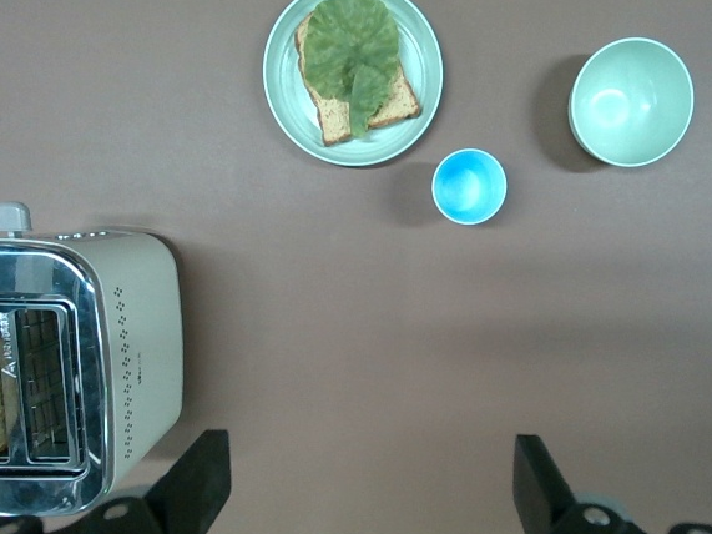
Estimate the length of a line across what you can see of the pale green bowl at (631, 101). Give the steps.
Real span ≈ 13.5 cm
Opposite edges: (631, 39), (631, 166)
Apparent span = 166 - 39 = 127 px
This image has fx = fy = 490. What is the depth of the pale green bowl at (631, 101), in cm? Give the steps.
Depth = focal length * real span / apparent span = 490 * 13.5 / 127 = 52.1 cm
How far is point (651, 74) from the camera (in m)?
0.536
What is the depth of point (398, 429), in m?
0.622
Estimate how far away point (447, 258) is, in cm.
59.2
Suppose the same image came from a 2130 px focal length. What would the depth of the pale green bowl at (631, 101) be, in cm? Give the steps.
Depth = focal length * real span / apparent span = 2130 * 13.5 / 127 = 226.4 cm
